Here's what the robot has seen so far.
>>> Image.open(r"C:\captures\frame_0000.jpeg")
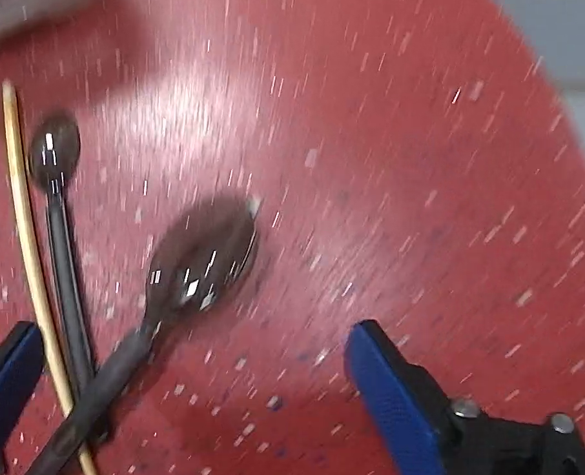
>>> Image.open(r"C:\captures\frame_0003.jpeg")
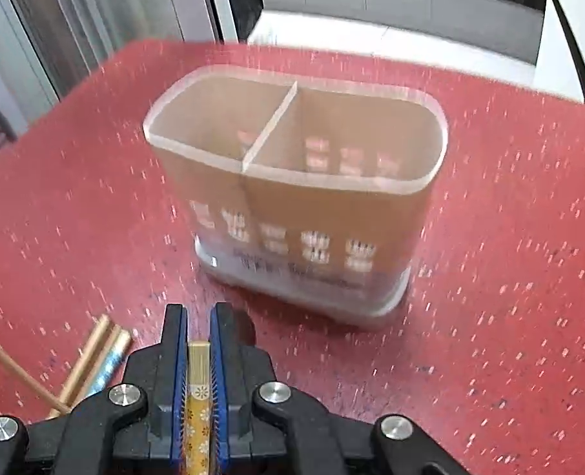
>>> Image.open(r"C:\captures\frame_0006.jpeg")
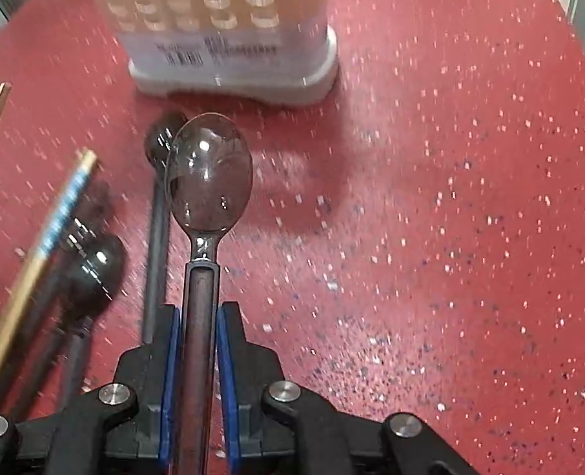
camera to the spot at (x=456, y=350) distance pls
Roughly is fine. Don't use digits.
one hundred sixty-nine millimetres
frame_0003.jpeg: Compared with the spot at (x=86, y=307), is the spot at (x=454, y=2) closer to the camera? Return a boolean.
false
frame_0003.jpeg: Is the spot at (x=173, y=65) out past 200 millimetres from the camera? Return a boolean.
true
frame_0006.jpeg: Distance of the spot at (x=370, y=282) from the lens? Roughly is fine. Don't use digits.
one hundred ninety millimetres
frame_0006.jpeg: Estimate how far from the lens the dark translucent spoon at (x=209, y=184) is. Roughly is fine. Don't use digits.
one hundred thirty-two millimetres
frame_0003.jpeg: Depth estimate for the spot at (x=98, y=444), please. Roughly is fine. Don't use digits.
fifty-one millimetres
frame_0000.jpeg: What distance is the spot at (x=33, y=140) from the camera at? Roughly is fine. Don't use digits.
one hundred sixty-six millimetres
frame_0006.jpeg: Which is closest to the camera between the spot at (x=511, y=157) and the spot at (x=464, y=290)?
the spot at (x=464, y=290)
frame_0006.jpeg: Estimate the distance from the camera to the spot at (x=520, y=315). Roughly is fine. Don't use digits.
one hundred seventy-two millimetres
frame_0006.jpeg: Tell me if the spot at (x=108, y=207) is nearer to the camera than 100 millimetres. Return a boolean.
false
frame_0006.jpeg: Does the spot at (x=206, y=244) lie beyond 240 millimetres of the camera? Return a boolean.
false
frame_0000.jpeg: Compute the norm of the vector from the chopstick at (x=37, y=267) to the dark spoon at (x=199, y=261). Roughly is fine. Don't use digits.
eighty millimetres
